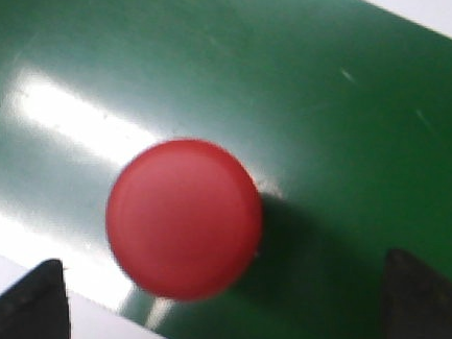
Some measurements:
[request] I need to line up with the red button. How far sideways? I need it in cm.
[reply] 1.0 cm left.
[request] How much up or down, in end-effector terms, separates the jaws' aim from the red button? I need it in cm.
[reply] 2.4 cm up.
